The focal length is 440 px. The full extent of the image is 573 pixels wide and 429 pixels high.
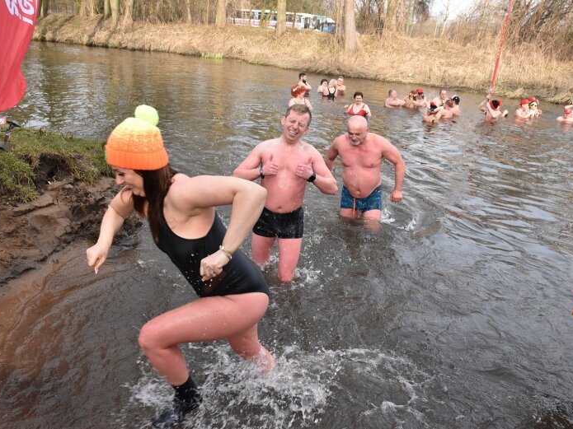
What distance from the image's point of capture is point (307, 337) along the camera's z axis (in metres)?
3.87

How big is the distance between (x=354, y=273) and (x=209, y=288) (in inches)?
109

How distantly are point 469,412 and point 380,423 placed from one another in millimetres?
685

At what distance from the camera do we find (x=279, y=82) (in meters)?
21.0

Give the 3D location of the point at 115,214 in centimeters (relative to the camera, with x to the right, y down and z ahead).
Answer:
(-103, 0, 264)

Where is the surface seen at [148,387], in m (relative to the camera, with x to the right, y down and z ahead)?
(-0.97, 1.22, 3.10)

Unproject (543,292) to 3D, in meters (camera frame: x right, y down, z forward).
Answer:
(2.81, 0.86, 4.86)

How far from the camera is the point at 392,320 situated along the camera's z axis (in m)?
4.17

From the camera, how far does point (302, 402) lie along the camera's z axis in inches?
123

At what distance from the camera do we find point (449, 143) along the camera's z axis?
11995 mm

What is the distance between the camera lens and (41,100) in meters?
12.1

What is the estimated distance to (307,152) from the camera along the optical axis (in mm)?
4349

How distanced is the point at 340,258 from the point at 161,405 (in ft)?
9.59

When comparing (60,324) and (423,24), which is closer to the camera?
(60,324)

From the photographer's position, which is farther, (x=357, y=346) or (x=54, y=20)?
(x=54, y=20)

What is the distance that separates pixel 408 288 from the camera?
15.6 ft

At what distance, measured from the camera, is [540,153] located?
11605 millimetres

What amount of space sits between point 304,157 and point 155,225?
2215mm

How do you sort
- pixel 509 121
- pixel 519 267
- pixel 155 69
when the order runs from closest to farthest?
pixel 519 267
pixel 509 121
pixel 155 69

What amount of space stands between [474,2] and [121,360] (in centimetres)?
3199

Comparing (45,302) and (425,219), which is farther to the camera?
(425,219)

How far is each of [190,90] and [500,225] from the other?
12.7m

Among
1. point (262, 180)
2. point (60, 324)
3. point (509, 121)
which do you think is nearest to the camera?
point (60, 324)
